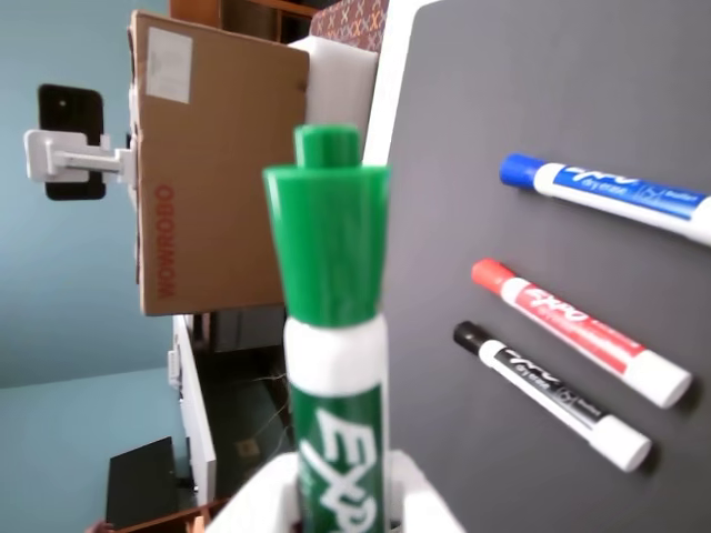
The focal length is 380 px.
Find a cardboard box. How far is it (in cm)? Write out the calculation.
Position in the image: (218, 106)
Endpoints: (219, 30), (219, 309)
Span in the image = 309 − 30 = 279 px
True span ≈ 42.2 cm
Distance = focal length × true span / span in the image = 380 × 42.2 / 279 = 57.5 cm
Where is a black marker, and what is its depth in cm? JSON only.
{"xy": [623, 444], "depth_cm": 17.8}
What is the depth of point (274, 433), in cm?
271.8
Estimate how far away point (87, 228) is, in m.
2.538
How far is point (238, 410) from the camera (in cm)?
291.2
